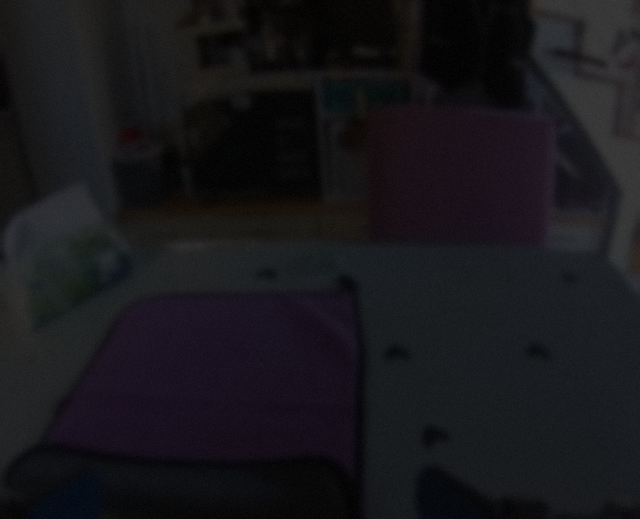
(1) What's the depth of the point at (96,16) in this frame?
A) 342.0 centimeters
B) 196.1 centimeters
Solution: B
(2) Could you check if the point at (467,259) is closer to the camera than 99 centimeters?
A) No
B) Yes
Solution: B
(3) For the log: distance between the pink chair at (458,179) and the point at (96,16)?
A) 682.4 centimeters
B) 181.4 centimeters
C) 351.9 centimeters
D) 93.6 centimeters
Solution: B
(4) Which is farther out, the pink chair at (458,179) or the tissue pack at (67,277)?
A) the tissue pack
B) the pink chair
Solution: B
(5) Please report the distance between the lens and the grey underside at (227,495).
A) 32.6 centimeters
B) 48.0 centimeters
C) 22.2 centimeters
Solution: A
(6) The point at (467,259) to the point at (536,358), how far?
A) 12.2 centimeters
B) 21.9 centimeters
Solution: B
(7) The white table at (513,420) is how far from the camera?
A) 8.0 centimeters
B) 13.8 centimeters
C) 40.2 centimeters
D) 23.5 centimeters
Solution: C
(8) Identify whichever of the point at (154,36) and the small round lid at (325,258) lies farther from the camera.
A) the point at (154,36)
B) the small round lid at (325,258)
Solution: A
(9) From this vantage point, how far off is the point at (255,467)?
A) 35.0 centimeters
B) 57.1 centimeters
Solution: A
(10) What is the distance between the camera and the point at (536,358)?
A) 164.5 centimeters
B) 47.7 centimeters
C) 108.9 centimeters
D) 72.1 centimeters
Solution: B
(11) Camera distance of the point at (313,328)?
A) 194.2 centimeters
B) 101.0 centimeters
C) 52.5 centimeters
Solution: C
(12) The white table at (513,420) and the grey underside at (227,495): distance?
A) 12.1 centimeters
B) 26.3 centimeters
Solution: B
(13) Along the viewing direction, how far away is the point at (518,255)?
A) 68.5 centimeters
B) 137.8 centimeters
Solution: A
